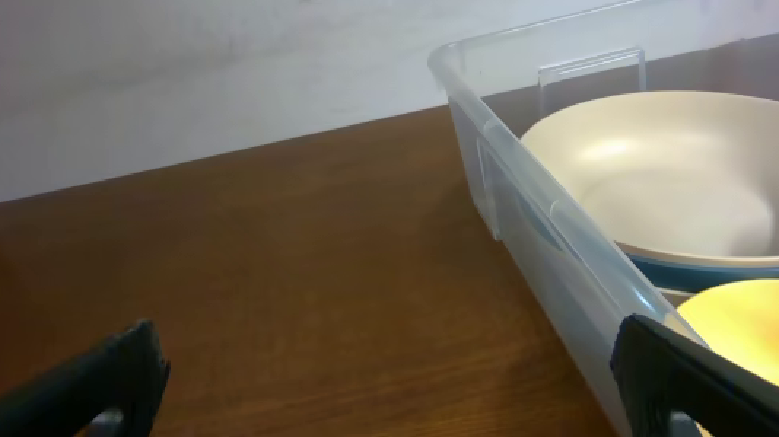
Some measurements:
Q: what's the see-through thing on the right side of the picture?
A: it's a clear plastic bin with dishes in it.
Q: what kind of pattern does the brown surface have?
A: faint wood grain
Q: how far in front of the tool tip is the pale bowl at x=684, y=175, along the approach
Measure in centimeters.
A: 24.8 cm along the approach axis.
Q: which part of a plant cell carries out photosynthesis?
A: the chloroplast
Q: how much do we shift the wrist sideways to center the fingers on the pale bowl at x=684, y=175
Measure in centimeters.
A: 21.9 cm right.
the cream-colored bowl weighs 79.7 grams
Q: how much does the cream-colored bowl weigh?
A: the cream-colored bowl weighs 79.7 grams.
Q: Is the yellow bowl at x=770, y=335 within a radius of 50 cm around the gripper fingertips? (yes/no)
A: Yes
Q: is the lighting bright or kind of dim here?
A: it's kind of dim, with soft indoor light and some shine on the plastic.
